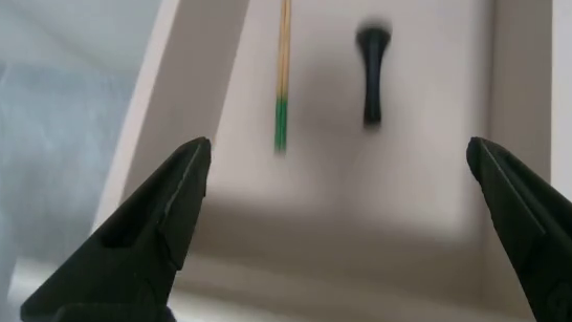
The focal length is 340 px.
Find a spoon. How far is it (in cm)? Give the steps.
Location: (372, 71)
Endpoints: (373, 23), (373, 125)
Span in the image = 125 − 23 = 102 px
Physical span ≈ 13.8 cm
Depth = focal length × physical span ÷ span in the image = 340 × 13.8 ÷ 102 = 46.0 cm
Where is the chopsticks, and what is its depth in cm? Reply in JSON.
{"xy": [283, 71], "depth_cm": 46.3}
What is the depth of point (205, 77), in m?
0.40
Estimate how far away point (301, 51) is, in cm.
47.0
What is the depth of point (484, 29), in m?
0.42
